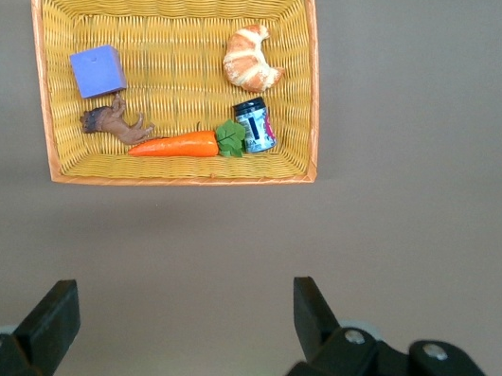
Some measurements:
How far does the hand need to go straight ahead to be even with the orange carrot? 39.8cm.
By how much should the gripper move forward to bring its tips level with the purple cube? 36.3cm.
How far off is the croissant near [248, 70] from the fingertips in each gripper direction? Right: 6.8cm, up: 13.2cm and forward: 38.6cm.
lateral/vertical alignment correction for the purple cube Left: 14.5cm and up: 13.3cm.
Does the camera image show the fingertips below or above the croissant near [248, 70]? Below.
